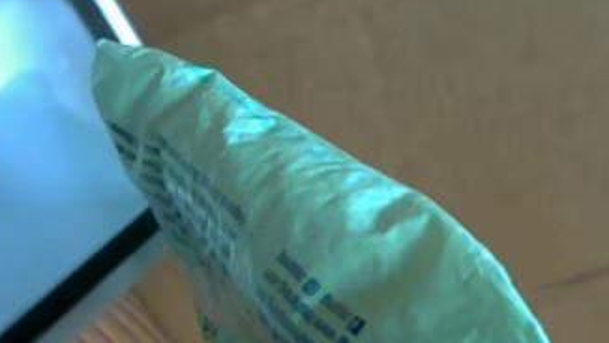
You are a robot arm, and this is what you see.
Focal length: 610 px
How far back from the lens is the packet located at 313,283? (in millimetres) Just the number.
78
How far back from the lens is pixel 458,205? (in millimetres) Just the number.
233
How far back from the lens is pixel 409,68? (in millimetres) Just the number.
211
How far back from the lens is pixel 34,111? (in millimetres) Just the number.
149
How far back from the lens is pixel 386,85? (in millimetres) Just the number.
216
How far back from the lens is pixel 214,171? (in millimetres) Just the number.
100
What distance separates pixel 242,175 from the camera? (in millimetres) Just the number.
96
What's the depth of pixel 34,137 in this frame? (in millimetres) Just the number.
148
